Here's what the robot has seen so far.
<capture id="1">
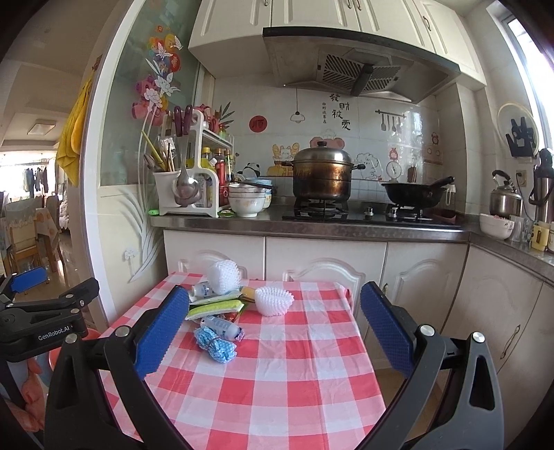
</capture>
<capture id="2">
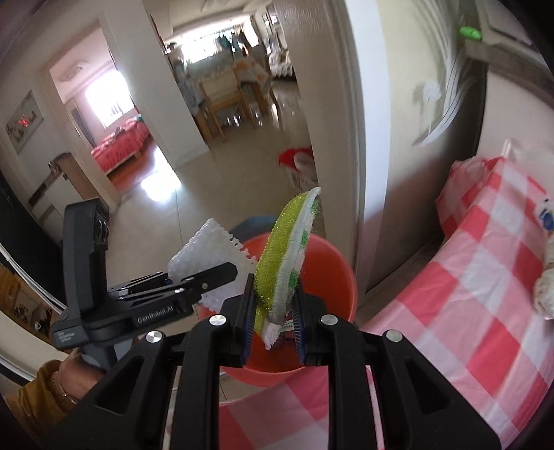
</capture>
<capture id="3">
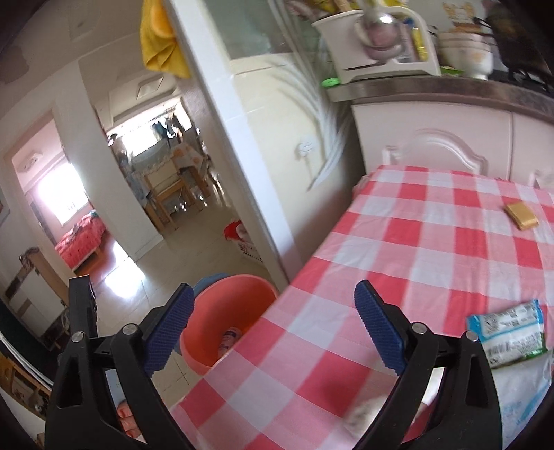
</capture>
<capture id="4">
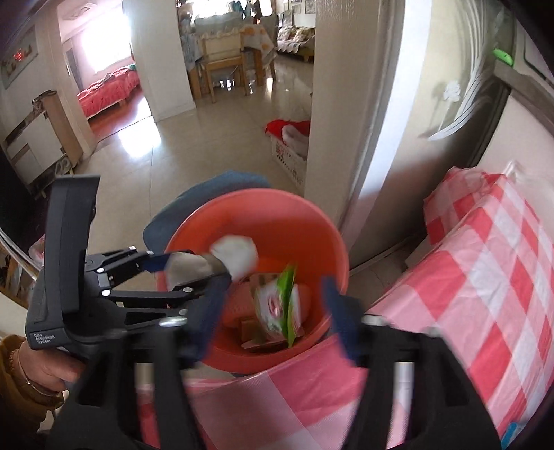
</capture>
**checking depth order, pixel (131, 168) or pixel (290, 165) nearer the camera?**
Pixel (290, 165).

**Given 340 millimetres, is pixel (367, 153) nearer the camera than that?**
Yes.

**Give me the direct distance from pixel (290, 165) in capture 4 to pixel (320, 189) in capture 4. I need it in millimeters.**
548 millimetres.

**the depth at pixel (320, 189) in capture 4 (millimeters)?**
472 millimetres.

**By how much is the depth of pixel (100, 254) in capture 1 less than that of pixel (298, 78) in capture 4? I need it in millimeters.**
1754 millimetres.

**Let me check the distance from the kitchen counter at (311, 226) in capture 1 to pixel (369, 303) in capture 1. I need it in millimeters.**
546 millimetres.

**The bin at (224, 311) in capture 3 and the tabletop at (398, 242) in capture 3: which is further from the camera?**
The bin.

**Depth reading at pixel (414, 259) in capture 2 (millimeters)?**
682 millimetres.

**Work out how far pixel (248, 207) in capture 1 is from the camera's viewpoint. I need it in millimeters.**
693 millimetres.

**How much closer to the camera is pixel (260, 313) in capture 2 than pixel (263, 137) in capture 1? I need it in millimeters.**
1025 millimetres.

